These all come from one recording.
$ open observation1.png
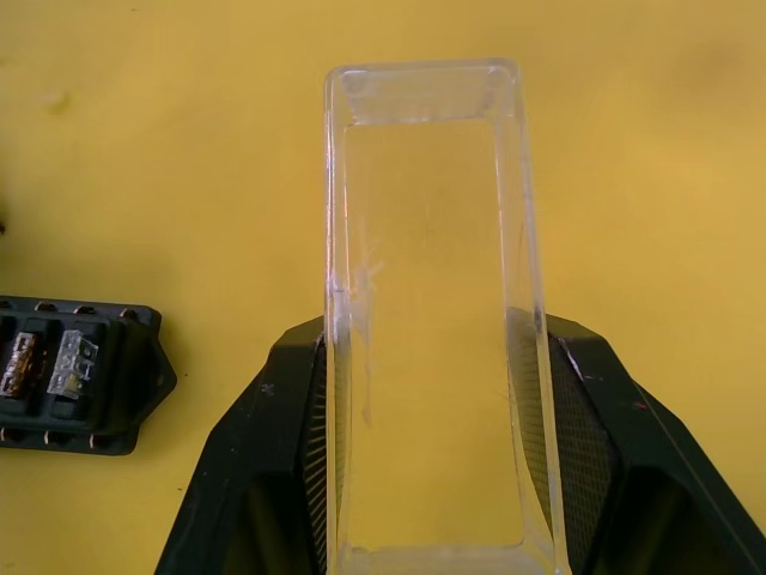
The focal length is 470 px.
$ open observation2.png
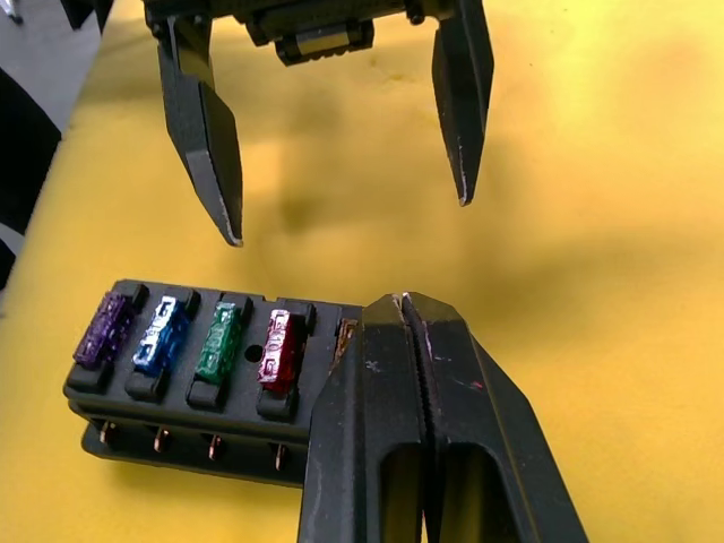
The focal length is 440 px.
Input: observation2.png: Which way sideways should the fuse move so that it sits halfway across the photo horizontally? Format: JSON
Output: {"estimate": "right"}
